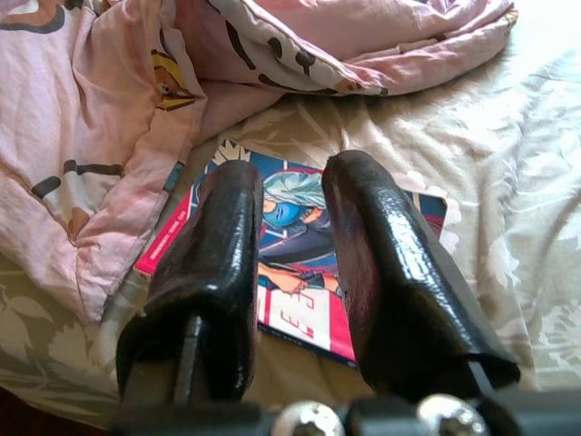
From the book @ column 289, row 272 to the spot at column 450, row 269 it is 20 centimeters.
In the real scene, the spot at column 477, row 143 and the spot at column 464, row 388 are separated by 35 centimeters, point to point.
From the viewpoint of this photo, the book @ column 289, row 272 is 27 centimeters away.
The distance separating the spot at column 457, row 128 and the spot at column 398, row 34 is roughly 12 centimeters.
Relative to the camera, the spot at column 398, row 34 sits at a depth of 39 centimeters.
The vector from the spot at column 542, row 223 to the spot at column 533, row 315 has a length of 9 centimeters.
